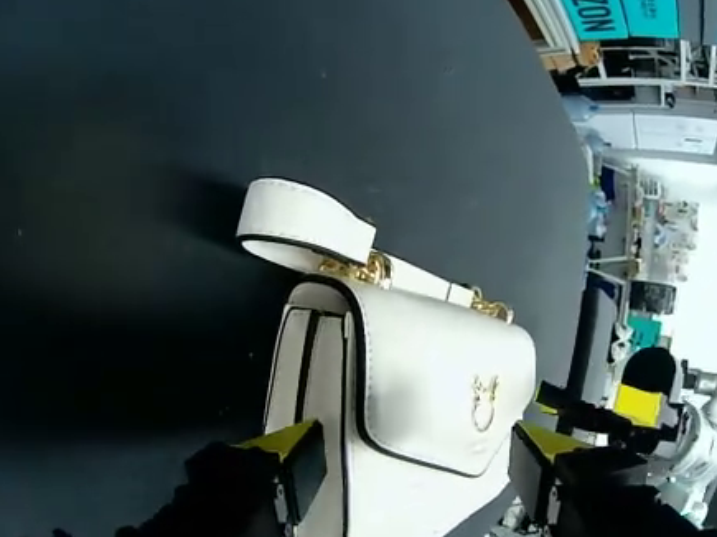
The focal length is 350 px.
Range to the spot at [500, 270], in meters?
0.310 m
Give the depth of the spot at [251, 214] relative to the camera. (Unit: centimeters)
11.5 cm
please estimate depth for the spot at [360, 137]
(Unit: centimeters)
17.8 cm
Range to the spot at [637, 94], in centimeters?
239.5 cm
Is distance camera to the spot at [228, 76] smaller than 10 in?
Yep
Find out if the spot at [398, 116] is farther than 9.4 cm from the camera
Yep
